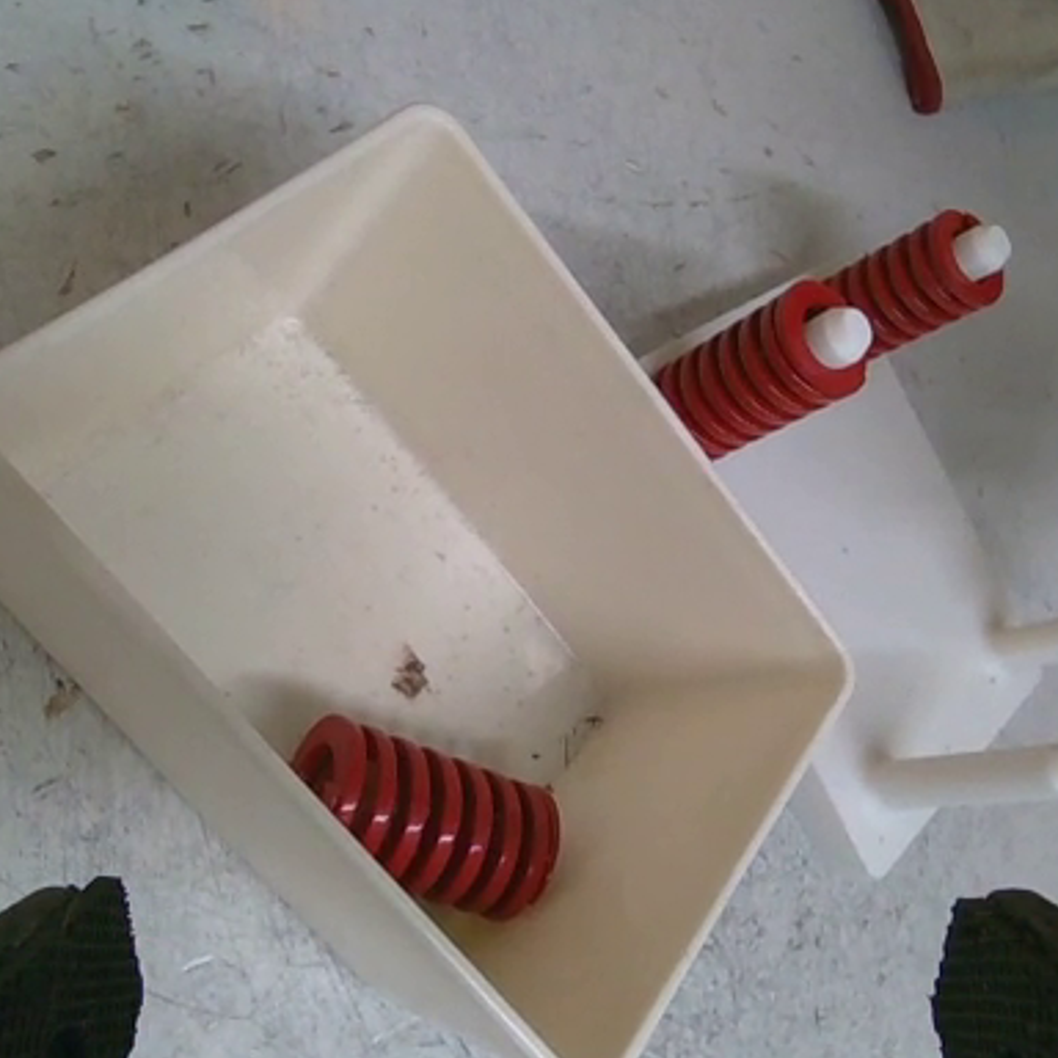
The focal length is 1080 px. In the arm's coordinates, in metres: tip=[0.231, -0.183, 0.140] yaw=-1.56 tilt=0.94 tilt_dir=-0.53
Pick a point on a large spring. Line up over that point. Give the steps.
Large spring: pixel (781, 362)
Going straight down, the gripper lands at: (145, 938)
Error right in the picture ≈ 0.113 m
Error up in the picture ≈ 0.128 m
Picture right, in the arm's axes = (cos(yaw), sin(yaw)) = (cos(-1.56), sin(-1.56)) = (0.011, -1.000)
Picture up, in the arm's axes = (-sin(yaw), cos(yaw)) = (1.000, 0.011)
Move = error right × picture right + error up × picture up = 0.113 × (0.011, -1.000) + 0.128 × (1.000, 0.011) = (0.129, -0.112) m
Goal = tip + move = (0.231, -0.183) + (0.129, -0.112) = (0.360, -0.295) m
Distance to move = √(0.129² + (-0.112)²) = 0.171 m
Lined up before moving (within 0.02 m)? 0.171 ≥ 0.02, so no
